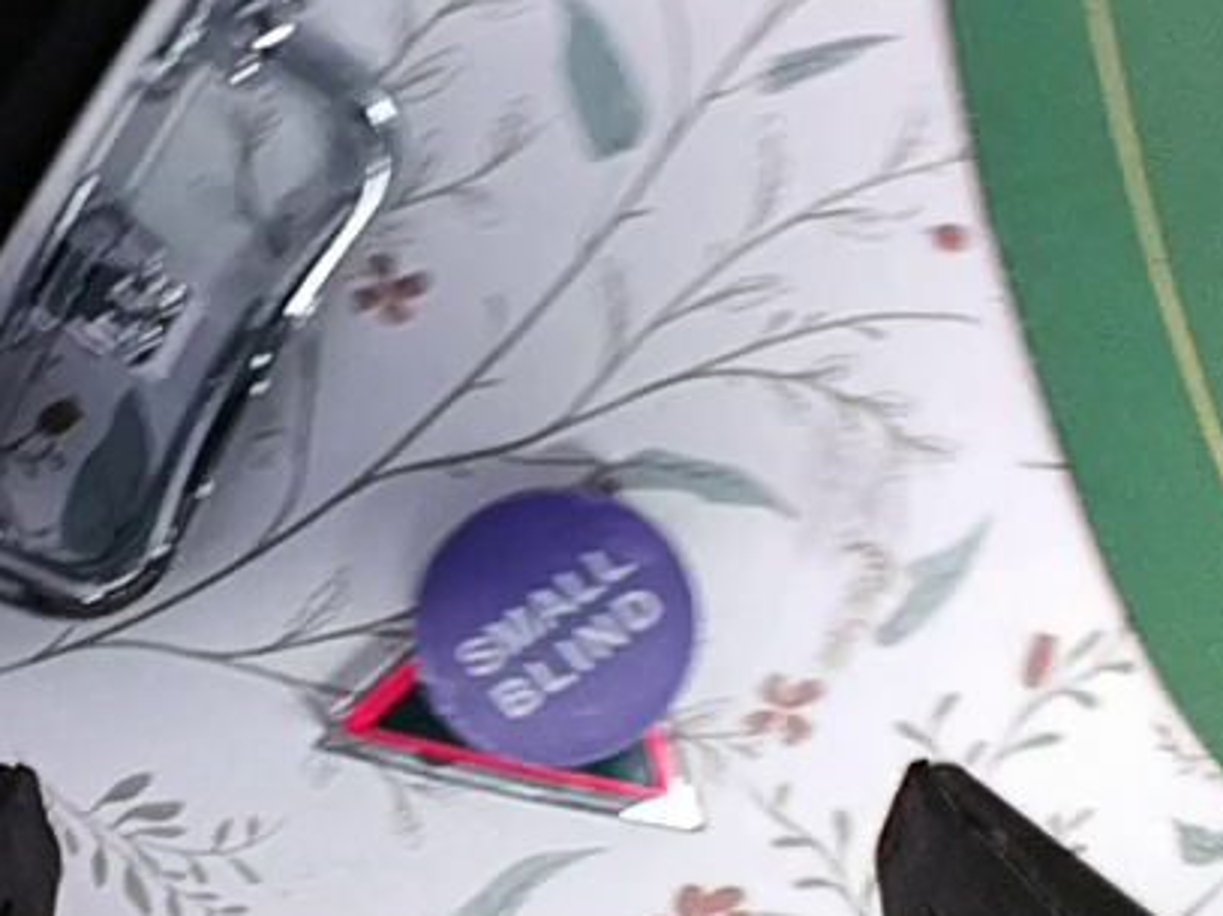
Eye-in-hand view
**To get the case at pixel (25, 121) to the horizontal middle of the wrist-camera image, which way does it need to be moved sideways?
1) right
2) left**
1

**in this photo, which way does the purple disc have to slide to end up at the case at pixel (25, 121): right or left?
1) left
2) right**
1

**Would a 1.8 cm gap between the fingers be wide enough for the purple disc?
1) No
2) Yes**
1

**The purple disc won't move. To reach it, does the case at pixel (25, 121) go up or down in the image?
1) up
2) down**
2

